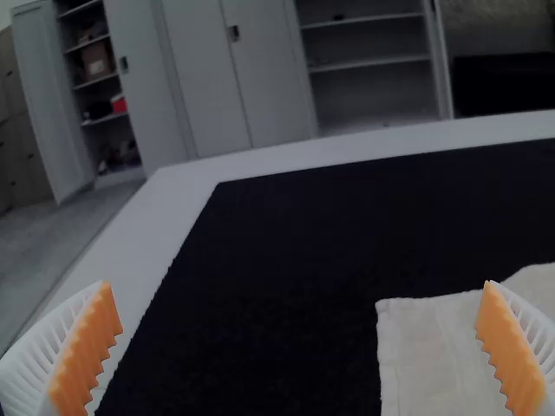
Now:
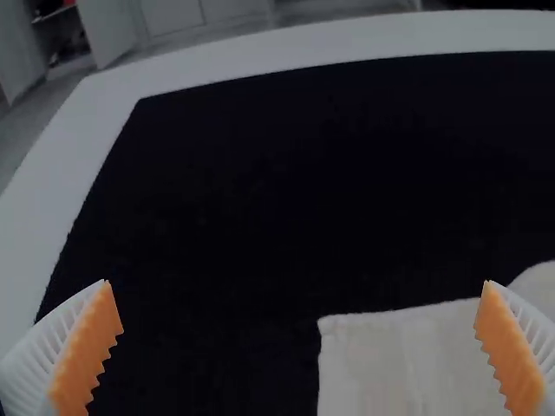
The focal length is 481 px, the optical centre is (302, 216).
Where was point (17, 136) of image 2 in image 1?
[66, 234]
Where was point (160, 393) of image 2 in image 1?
[254, 351]
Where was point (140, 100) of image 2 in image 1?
[219, 183]
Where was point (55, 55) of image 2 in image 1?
[103, 163]
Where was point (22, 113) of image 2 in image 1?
[71, 214]
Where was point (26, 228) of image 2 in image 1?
[123, 263]
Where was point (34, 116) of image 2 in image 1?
[83, 218]
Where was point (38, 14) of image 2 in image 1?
[88, 116]
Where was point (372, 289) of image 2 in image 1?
[413, 286]
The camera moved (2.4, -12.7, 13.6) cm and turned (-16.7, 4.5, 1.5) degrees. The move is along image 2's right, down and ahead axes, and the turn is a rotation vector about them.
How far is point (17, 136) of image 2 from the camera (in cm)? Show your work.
Match in image 1: (66, 234)
Lens distortion: too large to triangulate
Estimated depth ≈ 258.9 cm
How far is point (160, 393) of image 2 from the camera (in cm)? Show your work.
Match in image 1: (254, 351)
Lens distortion: too large to triangulate
Estimated depth ≈ 30.6 cm
